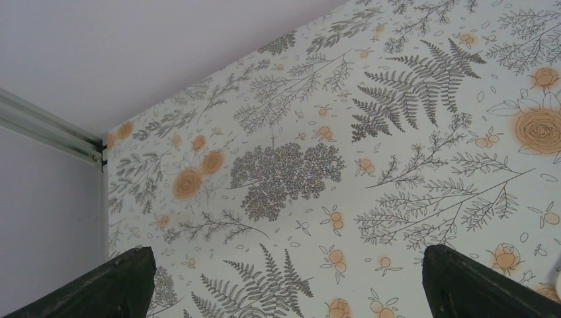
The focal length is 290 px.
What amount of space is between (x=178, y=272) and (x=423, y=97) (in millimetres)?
318

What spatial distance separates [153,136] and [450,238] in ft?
1.229

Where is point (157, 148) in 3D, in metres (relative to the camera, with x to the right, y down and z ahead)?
(-0.169, -0.013, 0.391)

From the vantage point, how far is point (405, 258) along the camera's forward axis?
24.4 cm

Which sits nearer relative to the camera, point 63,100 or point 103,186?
point 63,100

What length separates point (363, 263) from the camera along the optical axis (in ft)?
0.830

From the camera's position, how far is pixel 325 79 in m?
0.345

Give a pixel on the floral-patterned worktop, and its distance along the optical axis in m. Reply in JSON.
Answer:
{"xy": [410, 119], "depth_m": 0.291}

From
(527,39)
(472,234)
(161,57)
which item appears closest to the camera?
(472,234)

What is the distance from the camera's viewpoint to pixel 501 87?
0.273m

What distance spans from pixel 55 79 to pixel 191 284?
0.315 m

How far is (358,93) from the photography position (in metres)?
0.322

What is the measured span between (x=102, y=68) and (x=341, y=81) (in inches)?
12.22

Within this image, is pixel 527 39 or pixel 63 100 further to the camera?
pixel 63 100

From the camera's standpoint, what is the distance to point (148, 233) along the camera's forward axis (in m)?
0.341

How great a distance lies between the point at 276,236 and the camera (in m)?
0.288

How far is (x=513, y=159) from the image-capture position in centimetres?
24.6

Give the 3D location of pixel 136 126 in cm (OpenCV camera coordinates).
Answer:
(-21.5, -4.6, 42.3)
